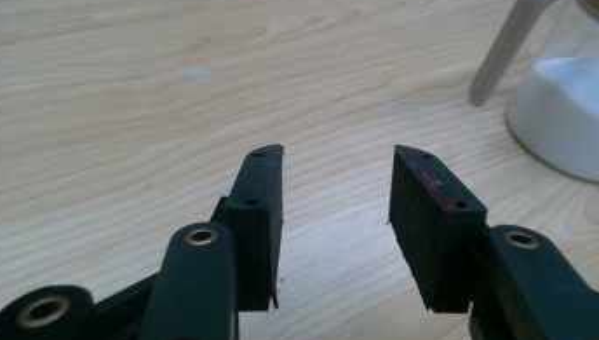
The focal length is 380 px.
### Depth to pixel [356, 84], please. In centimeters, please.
around 29.4 centimeters

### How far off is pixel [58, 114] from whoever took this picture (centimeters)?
around 20.7 centimeters

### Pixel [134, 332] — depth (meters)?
around 0.063 meters

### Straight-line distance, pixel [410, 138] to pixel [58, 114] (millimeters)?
around 214 millimeters

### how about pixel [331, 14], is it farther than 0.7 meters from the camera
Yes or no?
no

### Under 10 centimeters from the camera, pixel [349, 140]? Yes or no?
no

